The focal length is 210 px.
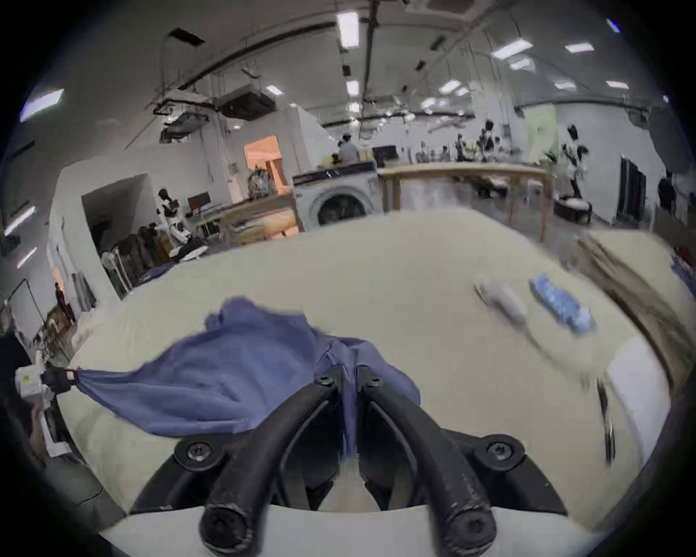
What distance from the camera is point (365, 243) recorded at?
67.8 centimetres

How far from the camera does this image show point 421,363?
266mm

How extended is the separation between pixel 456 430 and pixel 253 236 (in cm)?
193.3

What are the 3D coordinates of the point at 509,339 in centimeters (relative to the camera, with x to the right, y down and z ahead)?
(25.2, 9.5, 25.0)

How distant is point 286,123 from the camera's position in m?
4.784

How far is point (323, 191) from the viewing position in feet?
4.399

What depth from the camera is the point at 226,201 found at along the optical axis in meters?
5.220

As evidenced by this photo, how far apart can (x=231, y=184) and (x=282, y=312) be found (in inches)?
254.51

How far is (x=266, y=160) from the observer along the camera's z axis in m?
5.441

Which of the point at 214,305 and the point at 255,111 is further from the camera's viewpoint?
the point at 255,111

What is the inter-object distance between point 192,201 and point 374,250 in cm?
574.4

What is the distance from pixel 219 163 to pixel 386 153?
574.6 centimetres

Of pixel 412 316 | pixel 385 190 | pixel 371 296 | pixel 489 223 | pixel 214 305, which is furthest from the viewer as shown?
pixel 385 190

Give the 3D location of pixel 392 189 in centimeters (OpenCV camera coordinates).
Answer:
(32.3, -64.5, 138.8)

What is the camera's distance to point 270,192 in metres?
1.548

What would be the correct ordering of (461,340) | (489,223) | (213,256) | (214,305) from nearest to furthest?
(461,340) → (214,305) → (489,223) → (213,256)

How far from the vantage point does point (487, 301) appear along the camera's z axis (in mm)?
330

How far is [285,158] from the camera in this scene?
17.679 feet

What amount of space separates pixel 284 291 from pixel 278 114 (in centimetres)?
665.9

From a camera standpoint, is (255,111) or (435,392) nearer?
(435,392)

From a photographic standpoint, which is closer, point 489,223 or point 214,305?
point 214,305

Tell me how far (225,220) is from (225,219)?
1.5 cm

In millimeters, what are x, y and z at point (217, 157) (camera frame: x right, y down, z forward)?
(-3825, -3548, 4570)
